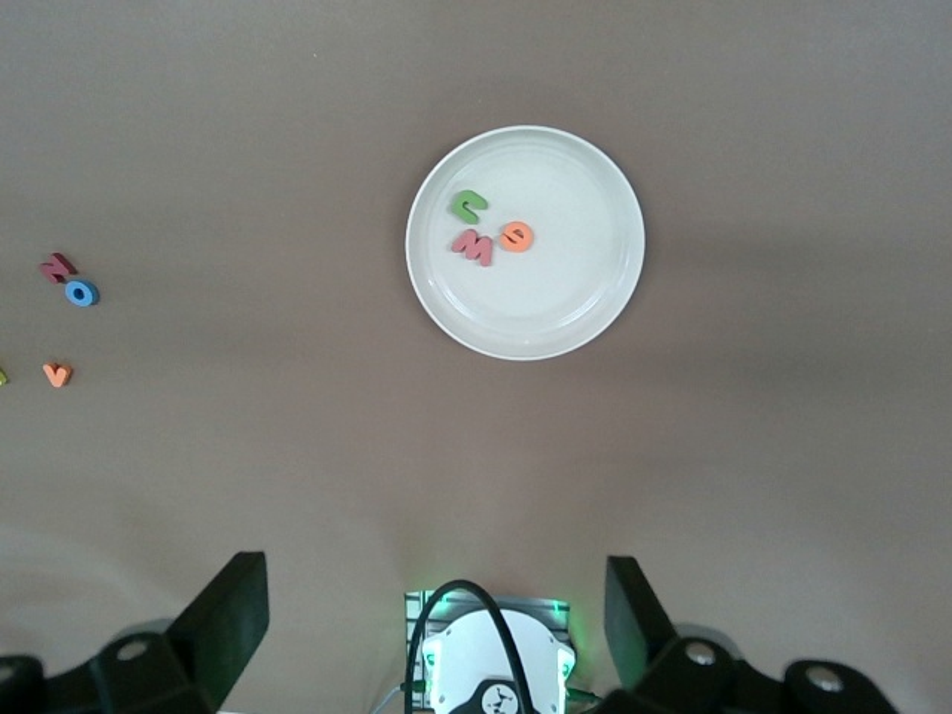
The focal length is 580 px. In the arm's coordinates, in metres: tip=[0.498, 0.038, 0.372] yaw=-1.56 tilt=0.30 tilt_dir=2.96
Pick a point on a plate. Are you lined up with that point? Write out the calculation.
Plate: pixel (543, 298)
Going straight down, the gripper lands at: (487, 259)
Error right in the image ≈ 0.050 m
Error up in the image ≈ -0.037 m
Image right, in the arm's axes = (cos(yaw), sin(yaw)) = (cos(-1.56), sin(-1.56)) = (0.011, -1.000)
Image up, in the arm's axes = (-sin(yaw), cos(yaw)) = (1.000, 0.011)
Move = error right * image right + error up * image up = 0.050 * (0.011, -1.000) + (-0.037) * (1.000, 0.011) = (-0.036, -0.050) m
New position = tip + move = (0.498, 0.038) + (-0.036, -0.050) = (0.462, -0.012) m
Distance to move = sqrt((-0.036)^2 + (-0.050)^2) = 0.062 m
Lined up (within 0.02 m)? 0.062 >= 0.02, so no
